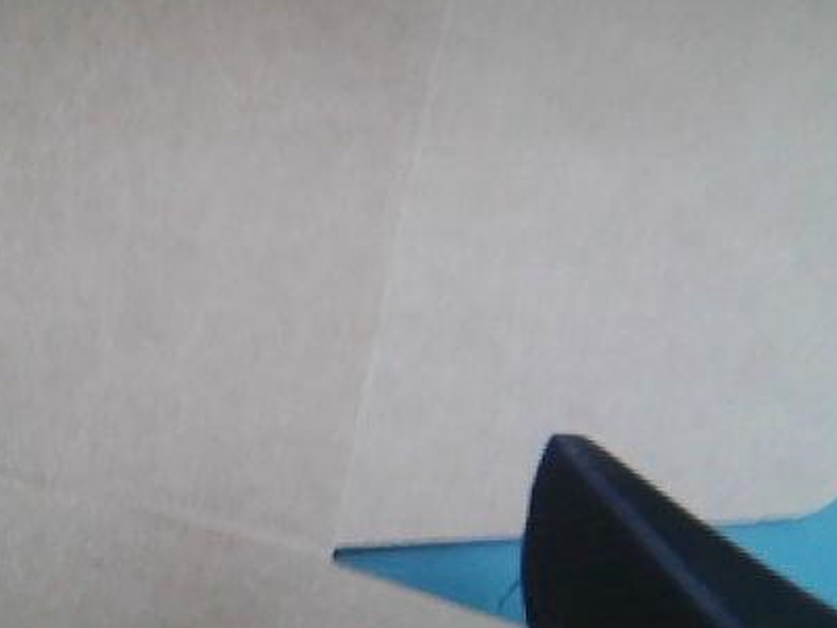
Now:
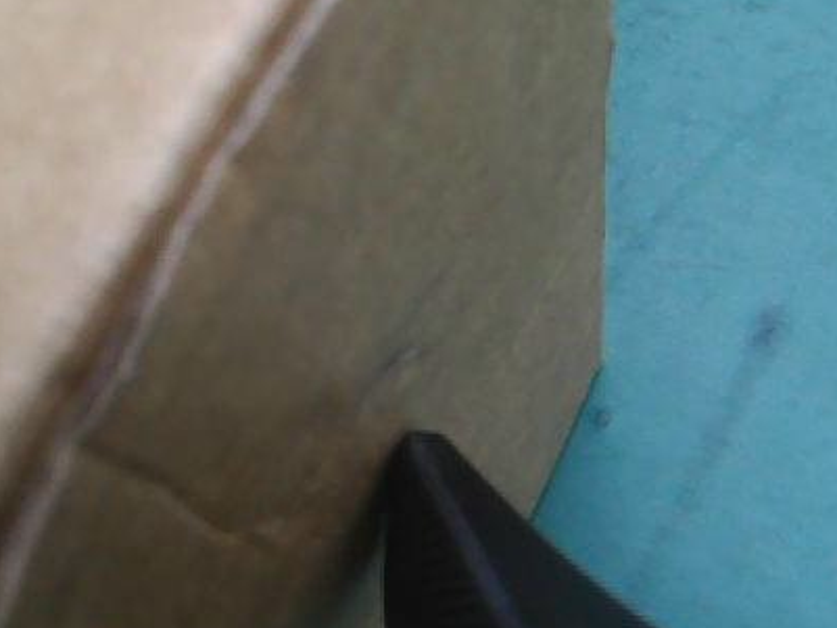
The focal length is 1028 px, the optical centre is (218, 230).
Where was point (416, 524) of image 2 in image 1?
on the gripper
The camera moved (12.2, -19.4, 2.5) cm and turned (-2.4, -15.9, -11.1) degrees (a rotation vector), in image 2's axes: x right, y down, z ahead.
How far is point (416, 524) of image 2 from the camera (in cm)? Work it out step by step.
Same point in image 1: it moves with the camera, so can't triangulate
Depth by eye ≈ 10.4 cm
